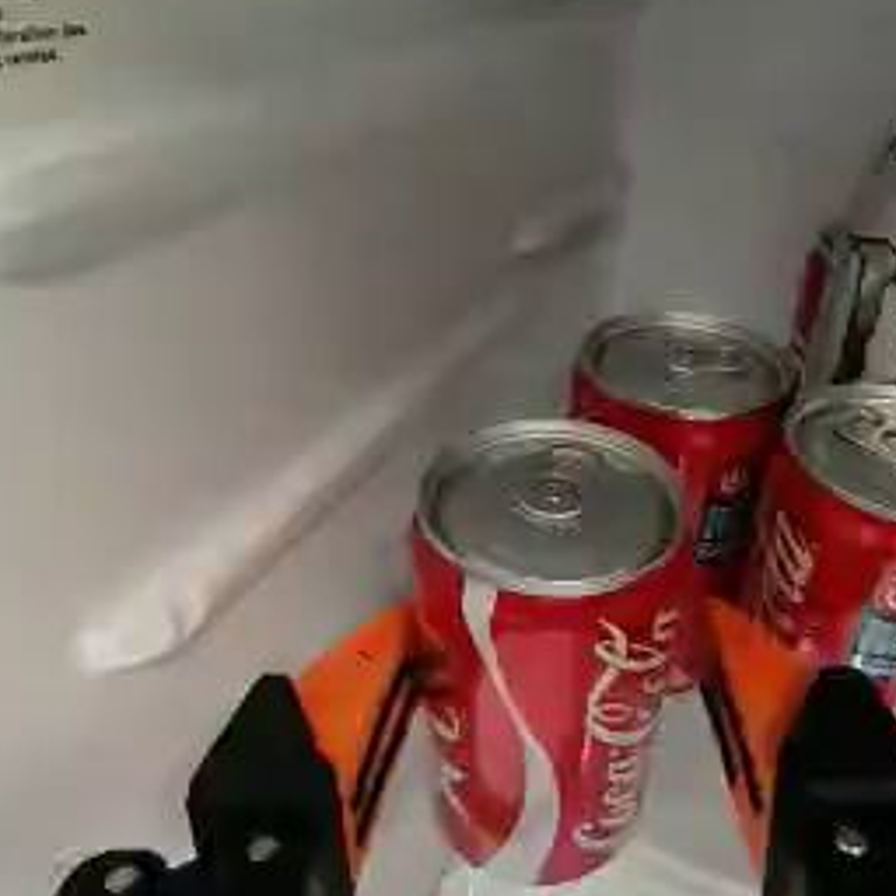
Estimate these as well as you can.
In the real world, how wide is the red can in cm?
=> 5.2 centimeters.
Find the depth of the red can. [cm]
=> 15.5 centimeters.
